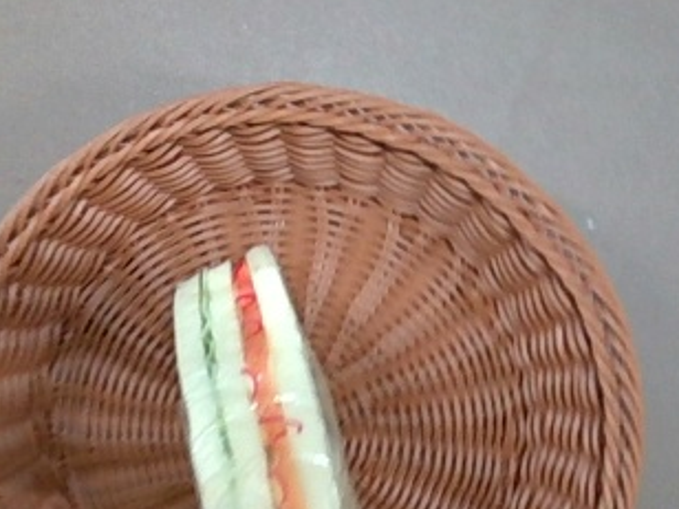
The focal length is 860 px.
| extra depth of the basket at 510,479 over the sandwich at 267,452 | 0.090 m |
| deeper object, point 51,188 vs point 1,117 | Point 1,117 |
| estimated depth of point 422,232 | 0.383 m |
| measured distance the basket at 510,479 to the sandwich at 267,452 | 0.141 m |
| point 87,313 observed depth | 0.382 m |
